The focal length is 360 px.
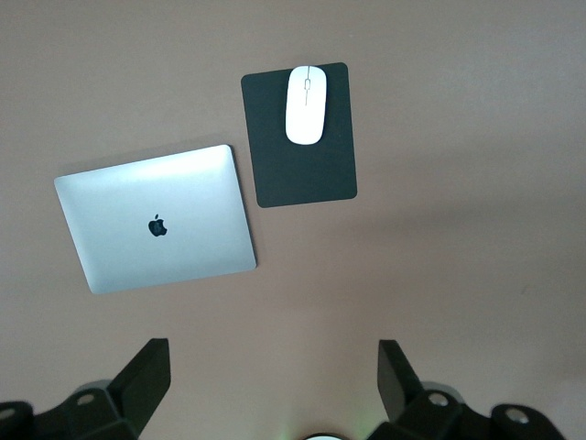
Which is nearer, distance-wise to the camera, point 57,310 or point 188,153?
point 188,153

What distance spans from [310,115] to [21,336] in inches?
26.40

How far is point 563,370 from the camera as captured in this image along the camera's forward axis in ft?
2.100

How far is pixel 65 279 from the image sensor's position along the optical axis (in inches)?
24.91

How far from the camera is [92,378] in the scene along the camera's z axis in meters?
0.680

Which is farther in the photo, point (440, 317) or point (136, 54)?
point (440, 317)

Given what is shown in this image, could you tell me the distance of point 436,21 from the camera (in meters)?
0.516

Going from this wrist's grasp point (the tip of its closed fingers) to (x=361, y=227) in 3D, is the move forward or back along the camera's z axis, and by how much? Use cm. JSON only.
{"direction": "forward", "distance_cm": 42.8}

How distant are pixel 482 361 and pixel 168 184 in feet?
2.084

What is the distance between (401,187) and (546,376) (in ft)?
1.473

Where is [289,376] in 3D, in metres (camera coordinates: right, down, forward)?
(-0.012, 0.285, 0.663)

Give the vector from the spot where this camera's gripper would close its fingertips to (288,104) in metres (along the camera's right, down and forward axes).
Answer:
(0.000, -0.241, 0.365)

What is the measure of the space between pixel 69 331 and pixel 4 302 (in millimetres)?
126

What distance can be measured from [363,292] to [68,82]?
1.938 ft

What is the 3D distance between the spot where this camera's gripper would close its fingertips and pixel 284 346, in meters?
0.511

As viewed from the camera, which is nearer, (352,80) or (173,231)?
(352,80)

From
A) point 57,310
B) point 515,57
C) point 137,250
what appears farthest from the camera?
point 57,310

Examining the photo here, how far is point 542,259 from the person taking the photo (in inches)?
23.38

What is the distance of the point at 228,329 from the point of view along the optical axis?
645 millimetres

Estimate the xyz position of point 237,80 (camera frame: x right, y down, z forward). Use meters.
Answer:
(-0.090, -0.221, 0.544)

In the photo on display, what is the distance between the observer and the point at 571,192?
56.6 cm

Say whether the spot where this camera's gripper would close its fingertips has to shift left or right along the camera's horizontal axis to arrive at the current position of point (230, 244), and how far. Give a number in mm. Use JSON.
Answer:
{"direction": "left", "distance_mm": 100}

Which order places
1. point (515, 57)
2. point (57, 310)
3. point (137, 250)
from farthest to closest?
point (57, 310) > point (137, 250) > point (515, 57)

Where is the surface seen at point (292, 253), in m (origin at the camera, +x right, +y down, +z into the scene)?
(-0.006, 0.050, 0.607)

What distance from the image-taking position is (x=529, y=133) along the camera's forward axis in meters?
0.548

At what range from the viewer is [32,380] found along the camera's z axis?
0.685 metres

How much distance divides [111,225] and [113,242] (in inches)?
1.21
